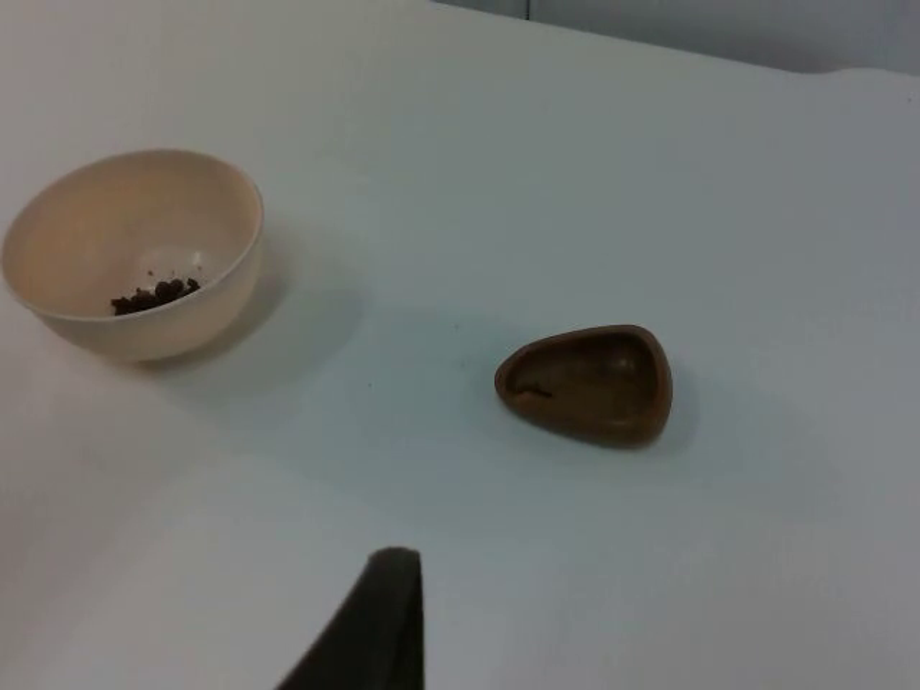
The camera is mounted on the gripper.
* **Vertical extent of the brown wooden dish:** 2.6 centimetres
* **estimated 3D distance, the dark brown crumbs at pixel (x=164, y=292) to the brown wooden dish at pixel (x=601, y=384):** 27.7 centimetres
